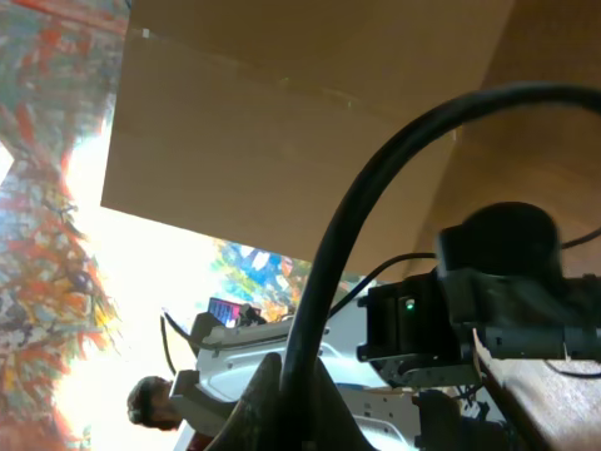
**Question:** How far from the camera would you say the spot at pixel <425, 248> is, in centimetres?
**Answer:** about 94.8cm

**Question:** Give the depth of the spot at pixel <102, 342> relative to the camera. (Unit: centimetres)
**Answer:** about 265.6cm

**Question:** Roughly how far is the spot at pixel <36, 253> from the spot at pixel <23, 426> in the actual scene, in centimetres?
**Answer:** about 132.7cm

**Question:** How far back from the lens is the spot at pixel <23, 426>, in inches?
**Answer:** about 110.5in

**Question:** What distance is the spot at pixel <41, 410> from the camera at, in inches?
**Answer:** about 109.2in

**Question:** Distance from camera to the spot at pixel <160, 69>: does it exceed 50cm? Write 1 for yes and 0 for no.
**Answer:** 1

